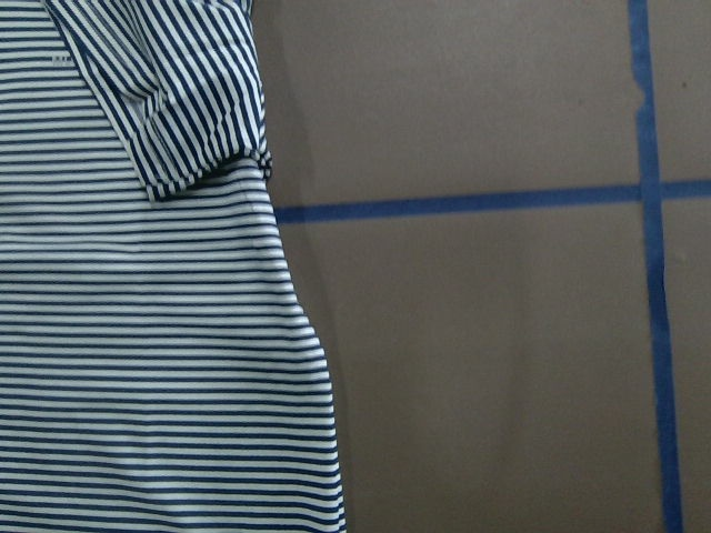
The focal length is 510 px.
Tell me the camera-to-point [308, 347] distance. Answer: approximately 276 mm
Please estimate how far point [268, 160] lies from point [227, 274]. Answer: approximately 67 mm
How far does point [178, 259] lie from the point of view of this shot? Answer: approximately 286 mm
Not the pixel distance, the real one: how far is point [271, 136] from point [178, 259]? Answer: approximately 87 mm
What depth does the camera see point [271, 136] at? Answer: approximately 293 mm
